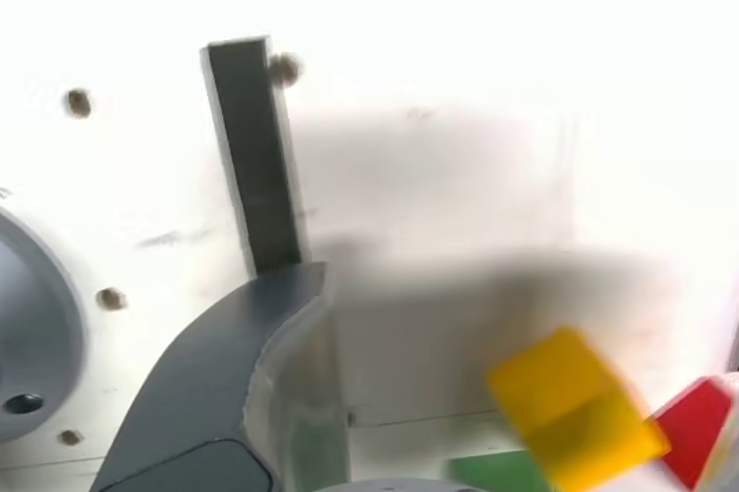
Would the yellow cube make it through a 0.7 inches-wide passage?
No
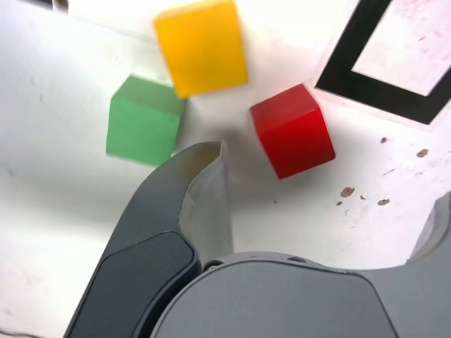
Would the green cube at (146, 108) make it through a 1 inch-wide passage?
No
